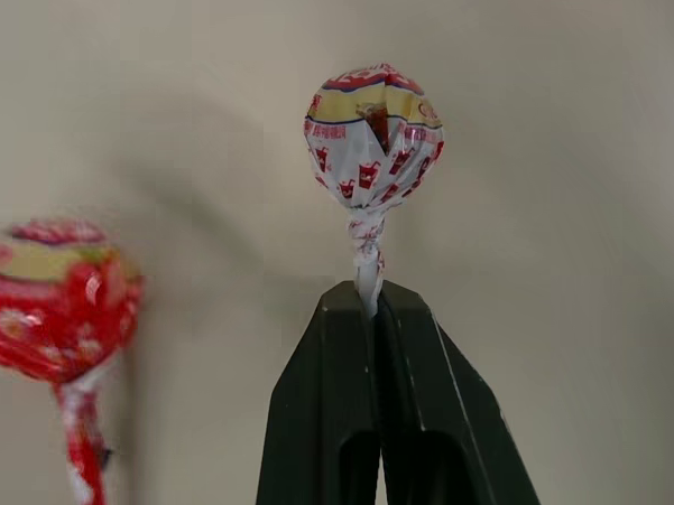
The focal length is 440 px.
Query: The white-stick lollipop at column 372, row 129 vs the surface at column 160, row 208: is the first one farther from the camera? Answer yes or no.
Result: no
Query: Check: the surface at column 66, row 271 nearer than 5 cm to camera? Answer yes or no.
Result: no
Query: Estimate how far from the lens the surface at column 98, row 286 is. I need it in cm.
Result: 9.6 cm
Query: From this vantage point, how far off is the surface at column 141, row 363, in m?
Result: 0.106 m
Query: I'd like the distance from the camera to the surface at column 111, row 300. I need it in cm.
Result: 9.9 cm
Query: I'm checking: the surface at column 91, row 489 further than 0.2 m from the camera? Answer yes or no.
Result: no
